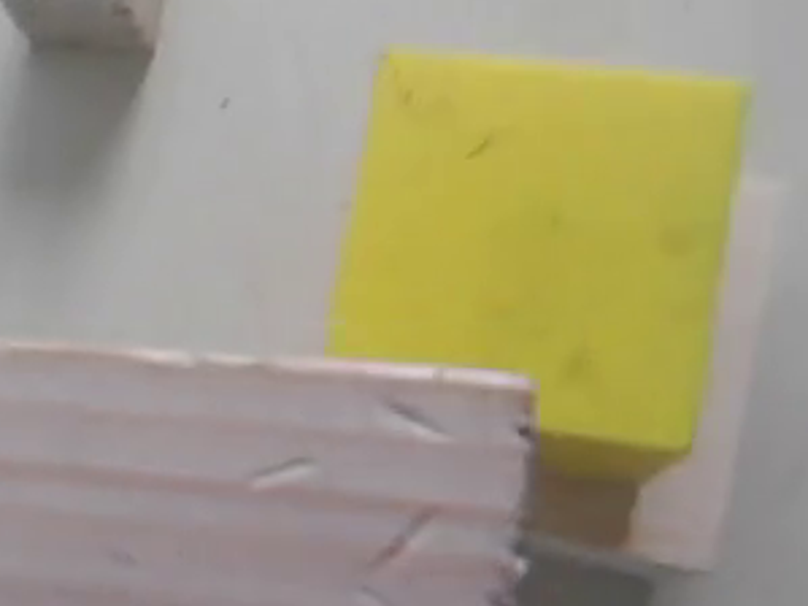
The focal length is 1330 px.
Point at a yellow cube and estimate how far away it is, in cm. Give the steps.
Position in the image: (536, 228)
Edges: (349, 231), (718, 287)
Span in pixels = sqrt((718 - 349)**2 + (287 - 231)**2) = 373 px
Physical span ~ 5.9 cm
Depth = focal length * physical span / span in pixels = 1330 * 5.9 / 373 = 21.0 cm
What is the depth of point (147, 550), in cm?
10.3
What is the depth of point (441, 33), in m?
0.371
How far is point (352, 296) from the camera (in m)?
0.221
